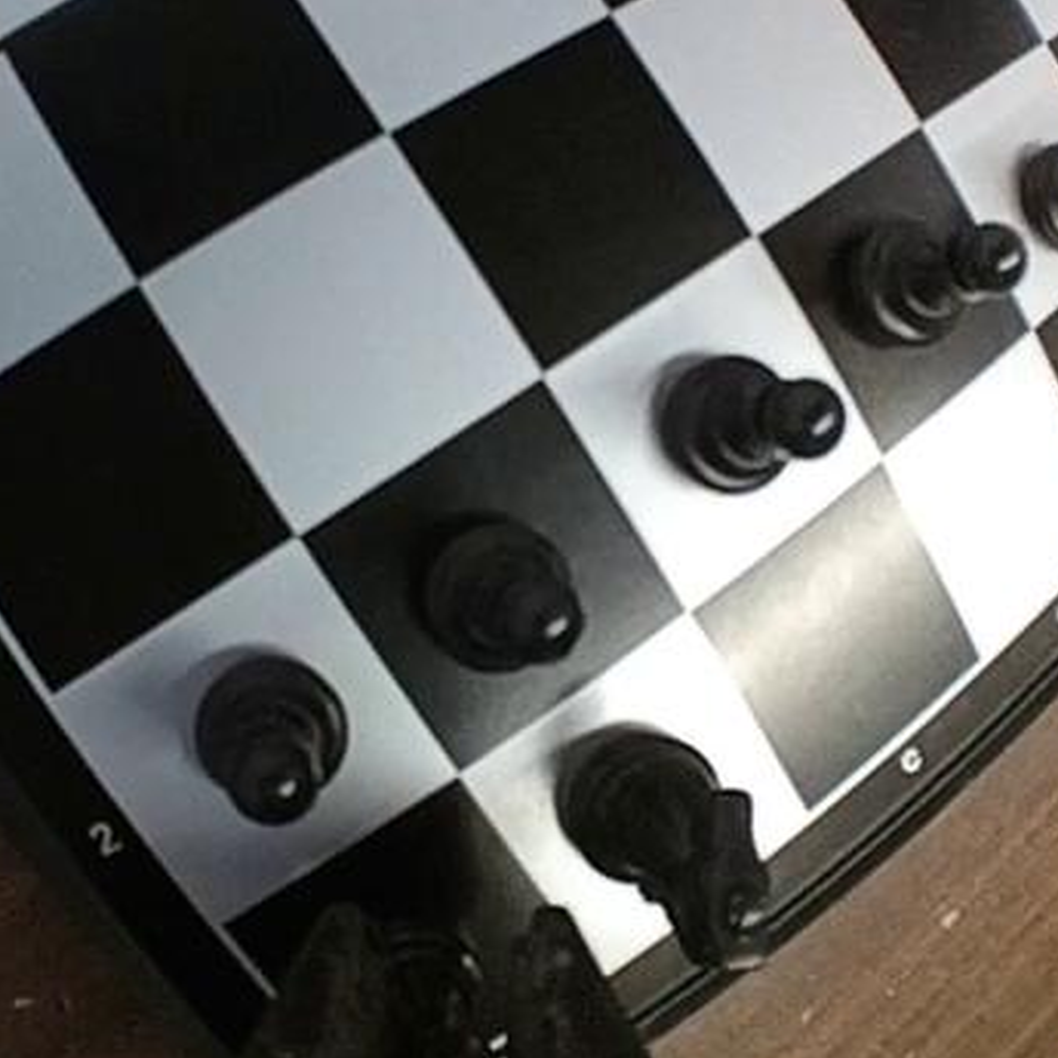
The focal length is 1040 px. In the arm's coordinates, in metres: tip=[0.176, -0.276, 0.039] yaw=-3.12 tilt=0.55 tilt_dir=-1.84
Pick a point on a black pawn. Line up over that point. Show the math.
Black pawn: pixel (269, 715)
Where the gripper would land: (429, 909)
Offset right in the image ≈ -0.016 m
Offset up in the image ≈ 0.023 m
Image right, in the arm's axes = (cos(yaw), sin(yaw)) = (cos(-3.12), sin(-3.12)) = (-1.000, -0.022)
Image up, in the arm's axes = (-sin(yaw), cos(yaw)) = (0.022, -1.000)
Move = offset right × image right + offset up × image up = -0.016 × (-1.000, -0.022) + 0.023 × (0.022, -1.000) = (0.017, -0.023) m
Target = tip + move = (0.176, -0.276) + (0.017, -0.023) = (0.193, -0.299) m
Length of the move = √(0.017² + (-0.023)²) = 0.029 m
Lined up to begin with (within 0.02 m)? 0.029 ≥ 0.02, so no
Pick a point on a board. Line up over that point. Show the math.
Board: pixel (219, 99)
Where the gripper would land: (429, 909)
Offset right in the image ≈ -0.024 m
Offset up in the image ≈ 0.088 m
Image right, in the arm's axes = (cos(yaw), sin(yaw)) = (cos(-3.12), sin(-3.12)) = (-1.000, -0.022)
Image up, in the arm's axes = (-sin(yaw), cos(yaw)) = (0.022, -1.000)
Move = offset right × image right + offset up × image up = -0.024 × (-1.000, -0.022) + 0.088 × (0.022, -1.000) = (0.026, -0.087) m
Target = tip + move = (0.176, -0.276) + (0.026, -0.087) = (0.202, -0.363) m
Length of the move = √(0.026² + (-0.087)²) = 0.091 m
Lined up to begin with (within 0.02 m)? 0.091 ≥ 0.02, so no
